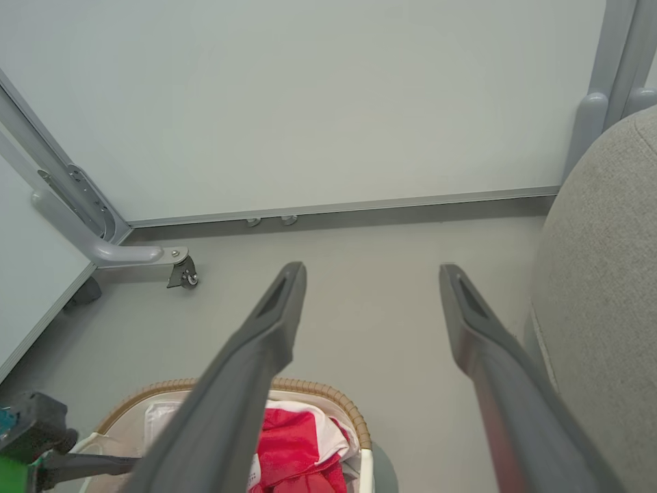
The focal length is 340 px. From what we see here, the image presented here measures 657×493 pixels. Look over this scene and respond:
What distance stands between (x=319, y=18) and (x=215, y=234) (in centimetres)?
54.1

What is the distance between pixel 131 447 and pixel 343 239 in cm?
46.9

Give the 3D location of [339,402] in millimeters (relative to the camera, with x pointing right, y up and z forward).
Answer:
(10, -145, 313)

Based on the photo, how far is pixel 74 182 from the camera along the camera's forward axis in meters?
0.74

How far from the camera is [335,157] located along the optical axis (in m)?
0.59

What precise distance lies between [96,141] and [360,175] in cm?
51.3

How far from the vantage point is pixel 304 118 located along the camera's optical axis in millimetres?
558

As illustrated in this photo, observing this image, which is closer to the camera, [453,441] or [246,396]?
[246,396]

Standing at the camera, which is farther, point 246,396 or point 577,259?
point 577,259

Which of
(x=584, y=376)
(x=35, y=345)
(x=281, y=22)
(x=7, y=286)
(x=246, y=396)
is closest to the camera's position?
(x=246, y=396)

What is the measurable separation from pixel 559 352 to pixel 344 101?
1.452ft

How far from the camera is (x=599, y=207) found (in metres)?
0.23

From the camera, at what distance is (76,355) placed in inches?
26.34

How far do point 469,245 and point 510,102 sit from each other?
0.808 feet

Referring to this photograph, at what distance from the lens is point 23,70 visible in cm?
59.7

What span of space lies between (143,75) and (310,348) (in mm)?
515

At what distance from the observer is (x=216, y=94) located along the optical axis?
560 millimetres

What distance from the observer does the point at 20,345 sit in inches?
23.53

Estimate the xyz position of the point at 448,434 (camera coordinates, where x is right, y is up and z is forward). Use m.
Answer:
(0.145, -0.227, 0.393)

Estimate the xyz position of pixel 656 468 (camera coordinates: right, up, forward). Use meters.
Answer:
(0.168, -0.114, 0.150)

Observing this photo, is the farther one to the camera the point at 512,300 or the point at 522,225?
the point at 522,225

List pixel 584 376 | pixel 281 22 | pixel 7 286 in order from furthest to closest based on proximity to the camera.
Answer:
1. pixel 7 286
2. pixel 281 22
3. pixel 584 376

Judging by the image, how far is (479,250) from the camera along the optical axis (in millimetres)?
582
